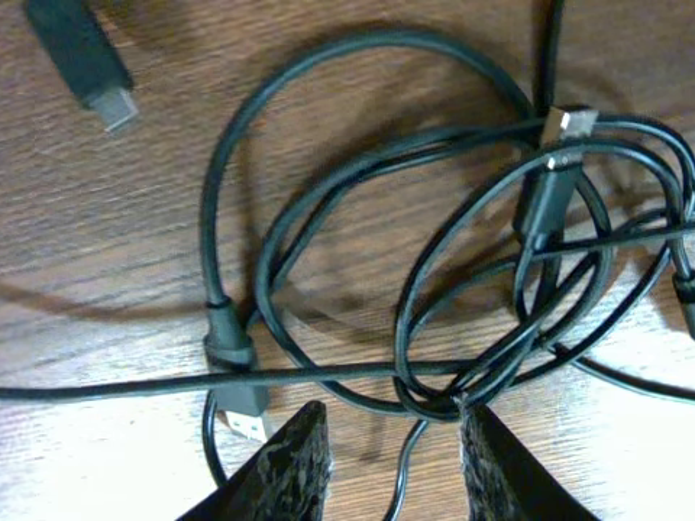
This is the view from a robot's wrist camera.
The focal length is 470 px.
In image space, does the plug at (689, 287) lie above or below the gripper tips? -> above
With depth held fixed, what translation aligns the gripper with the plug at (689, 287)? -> right: 0.083m, then up: 0.006m
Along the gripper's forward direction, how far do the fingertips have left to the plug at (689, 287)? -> 0.048m
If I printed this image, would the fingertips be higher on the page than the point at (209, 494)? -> yes
